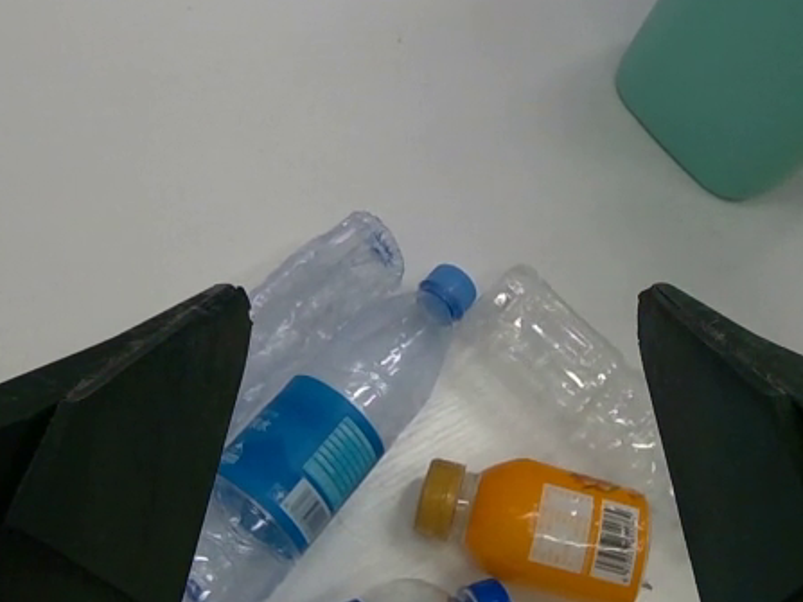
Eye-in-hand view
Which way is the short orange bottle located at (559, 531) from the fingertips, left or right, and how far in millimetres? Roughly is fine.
right 50 millimeters

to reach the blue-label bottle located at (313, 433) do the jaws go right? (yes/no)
no

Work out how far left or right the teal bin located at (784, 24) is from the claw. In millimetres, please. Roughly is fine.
right 221 millimeters

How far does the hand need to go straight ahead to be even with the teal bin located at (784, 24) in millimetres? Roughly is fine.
318 millimeters

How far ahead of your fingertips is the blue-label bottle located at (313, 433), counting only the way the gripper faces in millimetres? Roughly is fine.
50 millimeters

